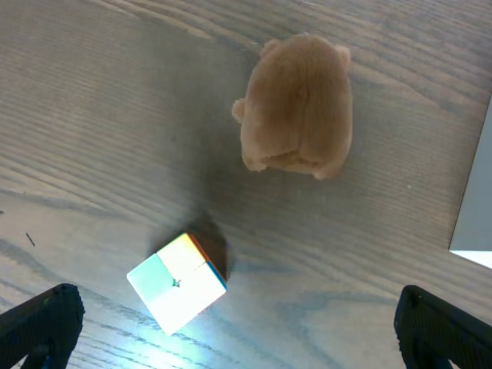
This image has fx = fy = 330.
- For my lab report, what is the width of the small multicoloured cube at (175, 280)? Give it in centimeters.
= 5.0
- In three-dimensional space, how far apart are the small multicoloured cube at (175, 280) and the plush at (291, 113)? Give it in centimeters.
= 13.7
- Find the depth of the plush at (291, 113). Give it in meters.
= 0.225
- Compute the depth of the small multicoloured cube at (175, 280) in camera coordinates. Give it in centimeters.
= 22.3
